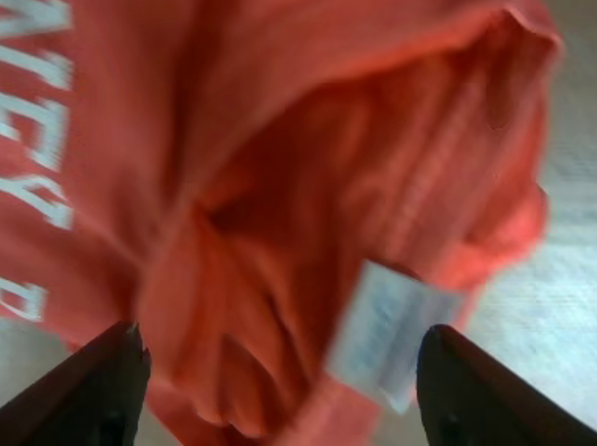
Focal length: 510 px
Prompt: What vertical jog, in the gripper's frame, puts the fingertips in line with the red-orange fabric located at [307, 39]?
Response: Up: 41 mm.

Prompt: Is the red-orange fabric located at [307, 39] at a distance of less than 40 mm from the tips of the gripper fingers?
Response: Nope.

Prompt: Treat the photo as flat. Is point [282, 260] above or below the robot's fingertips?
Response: Above.

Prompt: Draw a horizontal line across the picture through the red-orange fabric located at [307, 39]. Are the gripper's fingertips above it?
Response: Nope.

